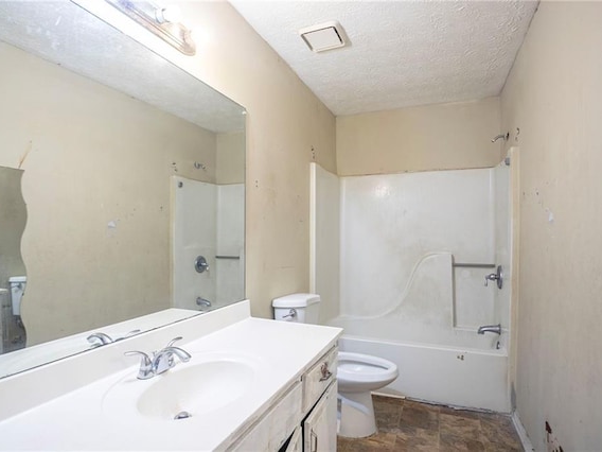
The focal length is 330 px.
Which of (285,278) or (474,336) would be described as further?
(474,336)

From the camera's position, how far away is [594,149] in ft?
3.49

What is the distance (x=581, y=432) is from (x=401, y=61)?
204 centimetres

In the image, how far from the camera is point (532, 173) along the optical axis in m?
1.74

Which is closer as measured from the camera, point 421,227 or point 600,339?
point 600,339

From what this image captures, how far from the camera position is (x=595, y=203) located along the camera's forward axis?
105 cm

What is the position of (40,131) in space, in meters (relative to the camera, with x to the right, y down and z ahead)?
(-0.70, -0.26, 0.87)

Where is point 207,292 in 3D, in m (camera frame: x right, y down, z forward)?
(-0.43, 0.30, 1.50)

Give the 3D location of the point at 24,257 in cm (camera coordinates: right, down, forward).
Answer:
(-71, 8, 83)

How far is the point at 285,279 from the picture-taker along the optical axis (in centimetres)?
213

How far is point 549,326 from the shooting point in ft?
4.81

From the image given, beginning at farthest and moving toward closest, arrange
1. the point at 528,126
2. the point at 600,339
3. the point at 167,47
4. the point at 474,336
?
1. the point at 474,336
2. the point at 528,126
3. the point at 167,47
4. the point at 600,339

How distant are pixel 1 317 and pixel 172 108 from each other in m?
0.92

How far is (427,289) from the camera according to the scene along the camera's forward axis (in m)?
2.86

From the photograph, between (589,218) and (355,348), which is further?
(355,348)

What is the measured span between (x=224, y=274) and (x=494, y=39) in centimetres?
198

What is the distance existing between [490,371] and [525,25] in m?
2.16

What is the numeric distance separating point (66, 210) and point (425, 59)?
2.15m

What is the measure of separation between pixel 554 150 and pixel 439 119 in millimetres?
1576

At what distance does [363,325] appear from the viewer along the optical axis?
9.81ft

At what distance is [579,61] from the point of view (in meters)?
1.17

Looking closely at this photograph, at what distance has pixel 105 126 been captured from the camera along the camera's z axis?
41.9 inches

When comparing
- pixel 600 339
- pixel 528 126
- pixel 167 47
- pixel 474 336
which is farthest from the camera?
pixel 474 336
